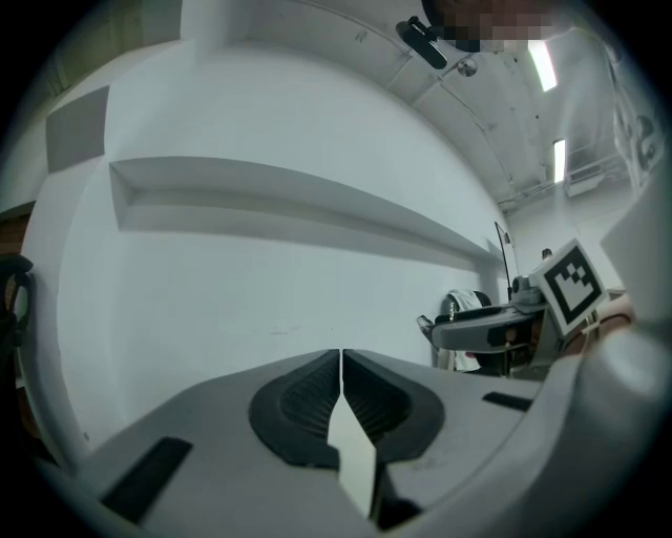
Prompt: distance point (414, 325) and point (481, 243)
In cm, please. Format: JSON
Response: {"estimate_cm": 99.7}

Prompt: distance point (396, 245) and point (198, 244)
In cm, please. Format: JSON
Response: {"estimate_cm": 79.5}

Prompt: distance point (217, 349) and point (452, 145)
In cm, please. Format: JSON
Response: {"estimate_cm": 292.1}

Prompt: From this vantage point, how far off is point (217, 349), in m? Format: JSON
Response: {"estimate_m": 0.354}

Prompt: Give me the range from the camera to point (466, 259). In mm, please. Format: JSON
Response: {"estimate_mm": 1187}

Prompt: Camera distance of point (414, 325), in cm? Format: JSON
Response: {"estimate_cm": 70.9}

